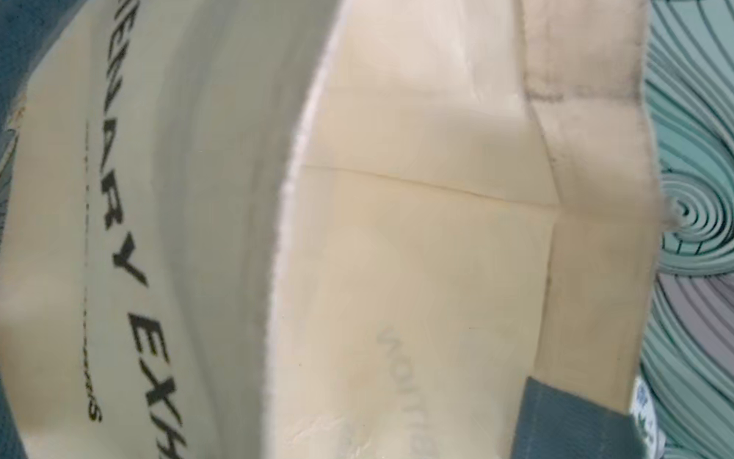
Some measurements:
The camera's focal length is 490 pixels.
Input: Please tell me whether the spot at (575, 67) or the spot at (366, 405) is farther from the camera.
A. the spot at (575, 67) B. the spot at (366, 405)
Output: B
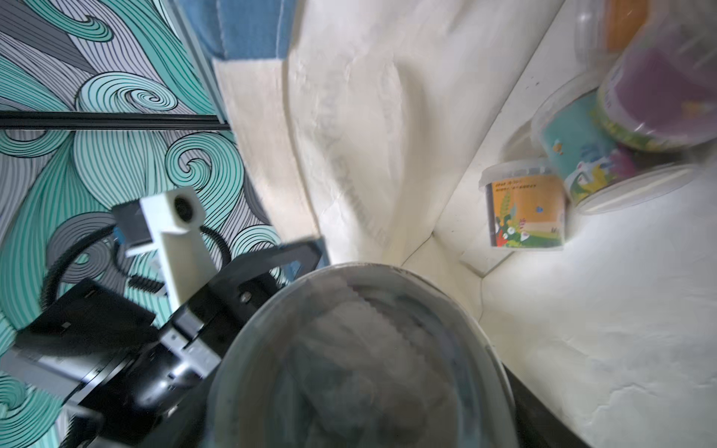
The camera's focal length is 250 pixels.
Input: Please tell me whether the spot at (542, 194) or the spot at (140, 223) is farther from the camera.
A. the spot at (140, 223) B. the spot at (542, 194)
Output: B
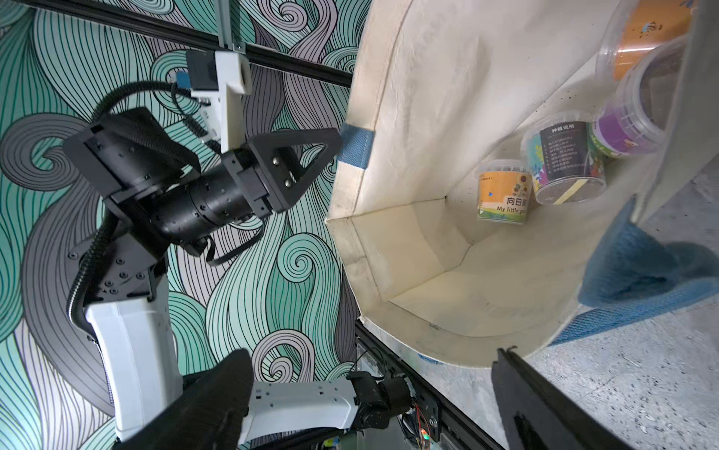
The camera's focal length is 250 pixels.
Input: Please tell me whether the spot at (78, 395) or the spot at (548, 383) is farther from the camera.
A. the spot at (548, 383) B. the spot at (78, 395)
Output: B
